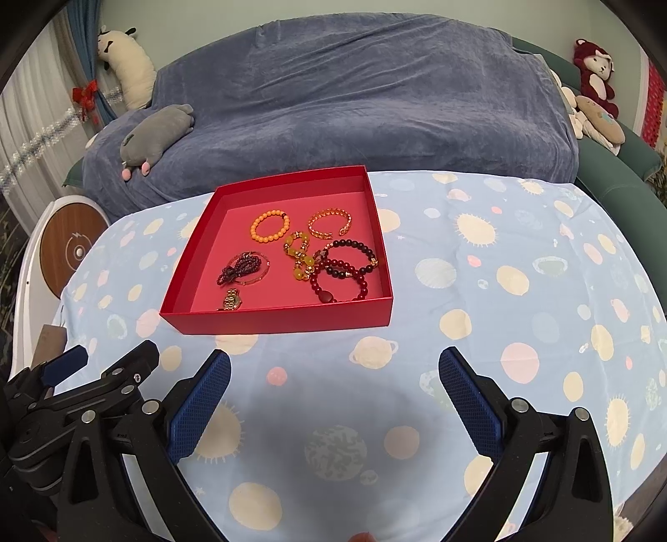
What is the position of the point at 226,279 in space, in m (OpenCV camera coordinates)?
(-0.134, -0.002, 0.304)

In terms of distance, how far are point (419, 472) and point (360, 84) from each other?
1230 mm

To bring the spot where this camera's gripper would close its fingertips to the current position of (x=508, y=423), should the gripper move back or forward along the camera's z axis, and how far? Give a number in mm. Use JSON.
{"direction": "back", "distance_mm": 70}

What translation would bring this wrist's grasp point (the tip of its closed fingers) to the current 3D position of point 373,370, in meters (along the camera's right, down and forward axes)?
(0.034, 0.045, 0.095)

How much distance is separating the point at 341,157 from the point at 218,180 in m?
0.449

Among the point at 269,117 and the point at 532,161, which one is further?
the point at 269,117

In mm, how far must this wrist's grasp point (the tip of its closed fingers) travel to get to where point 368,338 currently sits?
121

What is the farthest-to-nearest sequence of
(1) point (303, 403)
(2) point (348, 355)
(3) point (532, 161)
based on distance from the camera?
(3) point (532, 161) → (2) point (348, 355) → (1) point (303, 403)

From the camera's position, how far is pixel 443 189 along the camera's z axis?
38.6 centimetres

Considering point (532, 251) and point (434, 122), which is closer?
point (532, 251)

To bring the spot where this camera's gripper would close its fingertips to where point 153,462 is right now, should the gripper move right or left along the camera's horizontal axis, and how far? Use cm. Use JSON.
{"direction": "left", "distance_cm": 4.7}

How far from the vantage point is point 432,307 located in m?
0.256

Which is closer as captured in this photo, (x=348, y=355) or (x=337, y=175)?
(x=348, y=355)

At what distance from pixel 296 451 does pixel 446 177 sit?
46.2 cm

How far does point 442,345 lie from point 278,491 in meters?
0.202

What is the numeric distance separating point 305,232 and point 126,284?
0.328 meters

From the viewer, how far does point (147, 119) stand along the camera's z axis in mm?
790

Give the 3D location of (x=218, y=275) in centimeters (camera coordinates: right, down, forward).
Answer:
(-15.4, -0.7, 31.8)

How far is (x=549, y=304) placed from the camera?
232 millimetres

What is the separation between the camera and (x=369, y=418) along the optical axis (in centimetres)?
19.7

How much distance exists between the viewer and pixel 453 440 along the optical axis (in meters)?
0.172

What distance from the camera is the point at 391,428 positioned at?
18.9 centimetres

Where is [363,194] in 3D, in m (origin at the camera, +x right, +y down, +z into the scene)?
(0.045, -0.136, 0.390)

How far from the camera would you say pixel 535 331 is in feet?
0.712

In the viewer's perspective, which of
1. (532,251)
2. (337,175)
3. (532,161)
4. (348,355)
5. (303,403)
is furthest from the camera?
(532,161)

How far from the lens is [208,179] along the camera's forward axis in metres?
0.819

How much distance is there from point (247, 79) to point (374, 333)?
52.34 inches
